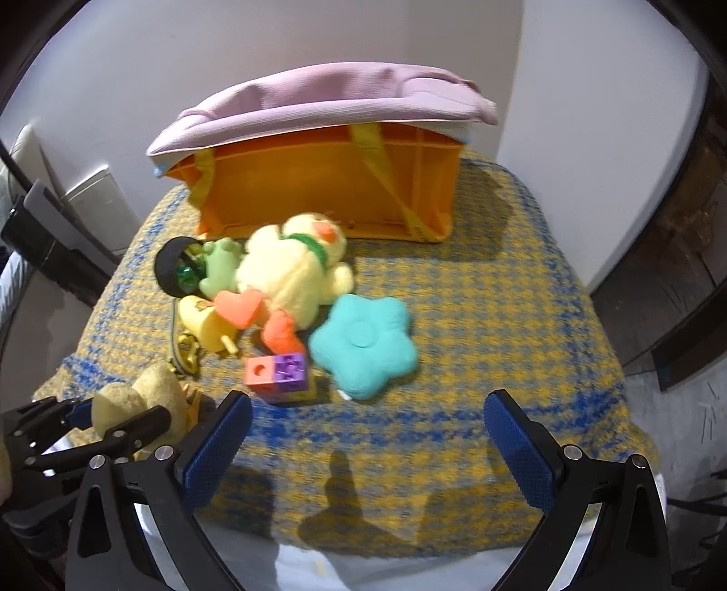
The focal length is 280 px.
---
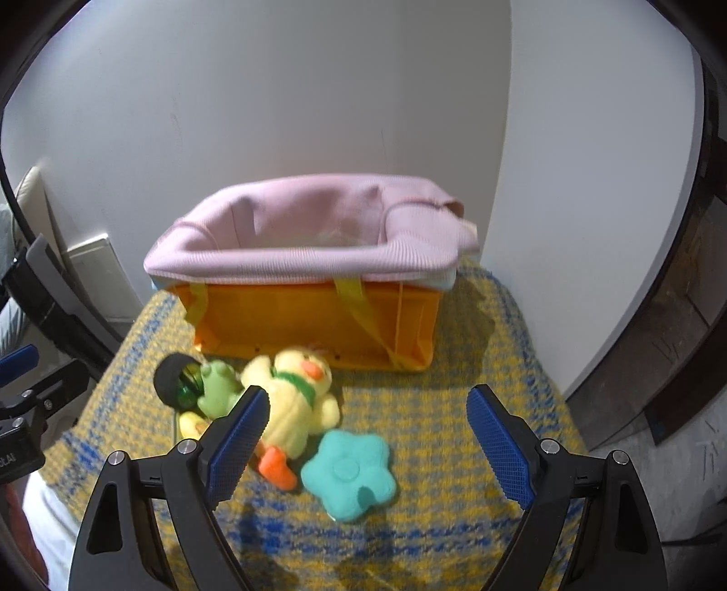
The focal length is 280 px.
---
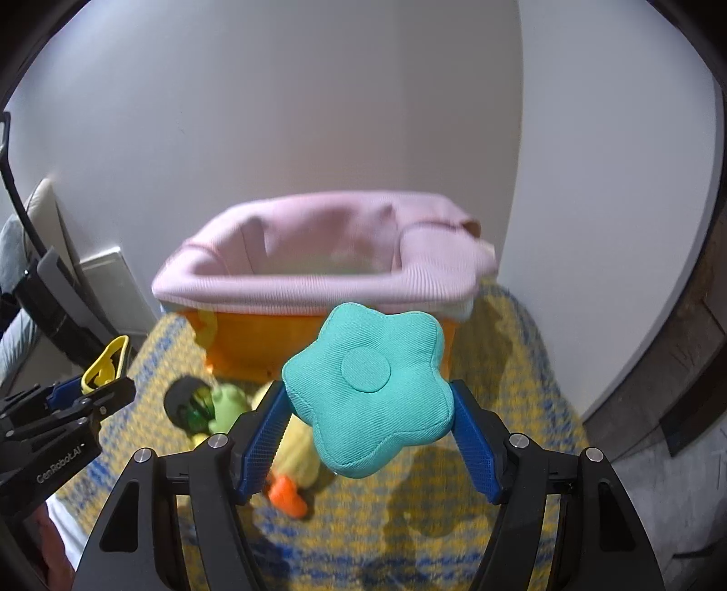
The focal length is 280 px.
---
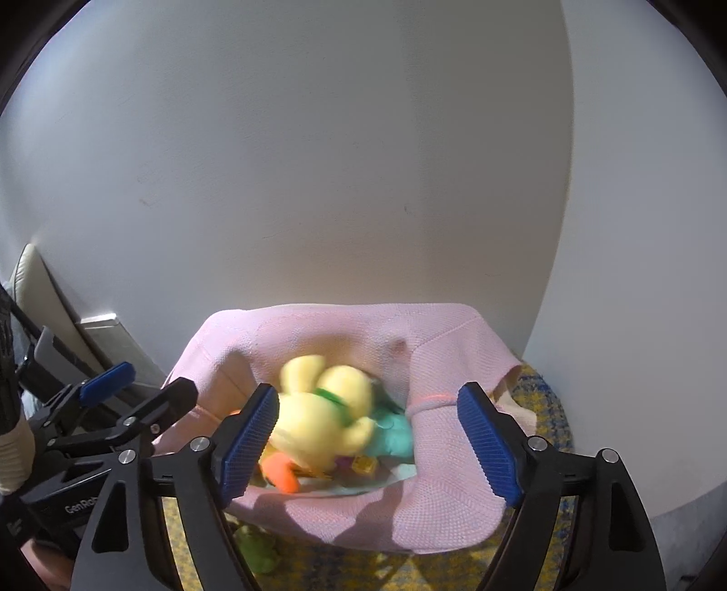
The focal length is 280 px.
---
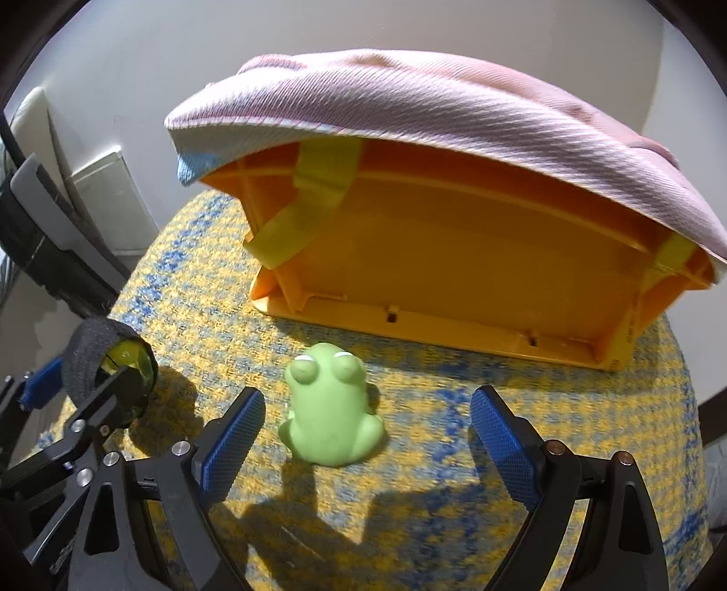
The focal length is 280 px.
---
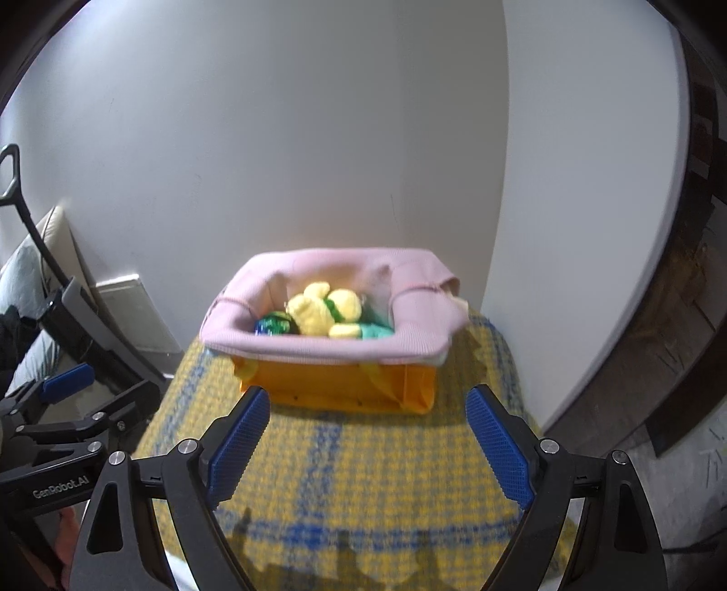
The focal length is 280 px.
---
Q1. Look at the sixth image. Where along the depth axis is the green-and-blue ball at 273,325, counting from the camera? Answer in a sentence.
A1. Seen from the camera, the green-and-blue ball at 273,325 lies at a depth of 34.2 cm.

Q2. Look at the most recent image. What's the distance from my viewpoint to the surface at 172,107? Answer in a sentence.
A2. The surface at 172,107 is at a depth of 29.5 cm.

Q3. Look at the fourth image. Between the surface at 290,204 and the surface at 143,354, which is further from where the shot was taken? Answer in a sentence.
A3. When the surface at 143,354 and the surface at 290,204 are compared by camera distance, the farther is the surface at 143,354.

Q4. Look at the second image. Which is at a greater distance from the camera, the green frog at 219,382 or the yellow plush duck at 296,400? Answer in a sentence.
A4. Between the green frog at 219,382 and the yellow plush duck at 296,400, the greater distance from the camera belongs to the green frog.

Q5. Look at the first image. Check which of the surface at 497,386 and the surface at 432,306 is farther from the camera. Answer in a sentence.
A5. Measured from the camera, the farther of the surface at 497,386 and the surface at 432,306 is the surface at 432,306.

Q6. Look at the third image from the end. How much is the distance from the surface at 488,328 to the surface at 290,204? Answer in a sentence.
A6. The surface at 488,328 and the surface at 290,204 sit about 26.7 cm from each other.

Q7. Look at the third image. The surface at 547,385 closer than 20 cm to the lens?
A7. no

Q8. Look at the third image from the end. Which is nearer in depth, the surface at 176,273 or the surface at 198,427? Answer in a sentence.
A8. Measured from the camera, the closer of the surface at 176,273 and the surface at 198,427 is the surface at 198,427.

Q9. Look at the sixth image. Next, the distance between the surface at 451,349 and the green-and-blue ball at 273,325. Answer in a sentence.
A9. The real-world distance between the surface at 451,349 and the green-and-blue ball at 273,325 is approximately 28.1 cm.

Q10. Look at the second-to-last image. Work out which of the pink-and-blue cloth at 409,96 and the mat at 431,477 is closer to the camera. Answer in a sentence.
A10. When the pink-and-blue cloth at 409,96 and the mat at 431,477 are compared by distance to the camera, the closer is the pink-and-blue cloth.

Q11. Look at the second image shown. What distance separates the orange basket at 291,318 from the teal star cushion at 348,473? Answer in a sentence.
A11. The 3D distance between the orange basket at 291,318 and the teal star cushion at 348,473 comes to 15.4 cm.

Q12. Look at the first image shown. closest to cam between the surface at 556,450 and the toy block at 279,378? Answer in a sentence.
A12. Comparing the surface at 556,450 and the toy block at 279,378, the smaller distance from the camera belongs to the surface at 556,450.

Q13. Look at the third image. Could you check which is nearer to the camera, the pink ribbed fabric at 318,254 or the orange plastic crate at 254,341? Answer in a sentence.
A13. Of the orange plastic crate at 254,341 and the pink ribbed fabric at 318,254, the one nearer the lens is the orange plastic crate.

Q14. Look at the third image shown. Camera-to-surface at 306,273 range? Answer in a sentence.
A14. The surface at 306,273 lies at roughly 38.2 cm from the camera.

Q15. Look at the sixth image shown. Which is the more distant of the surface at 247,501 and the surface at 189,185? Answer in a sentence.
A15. Depth comparison of the surface at 247,501 and the surface at 189,185: the farther is the surface at 189,185.

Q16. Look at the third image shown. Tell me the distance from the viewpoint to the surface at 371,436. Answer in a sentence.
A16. The surface at 371,436 sits 9.3 cm from the camera.

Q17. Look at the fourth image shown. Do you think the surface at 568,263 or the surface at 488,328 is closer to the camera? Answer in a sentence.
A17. Of the surface at 488,328 and the surface at 568,263, the one nearer the lens is the surface at 488,328.

